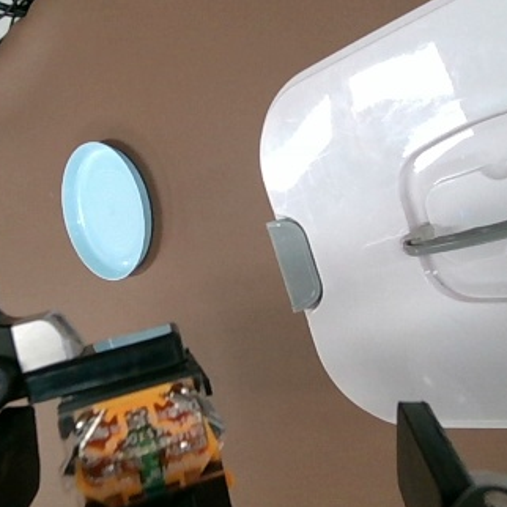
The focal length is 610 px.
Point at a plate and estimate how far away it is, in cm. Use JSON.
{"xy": [104, 196], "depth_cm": 81.3}
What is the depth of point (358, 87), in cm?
36.5
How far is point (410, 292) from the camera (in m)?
0.363
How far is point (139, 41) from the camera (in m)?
0.732
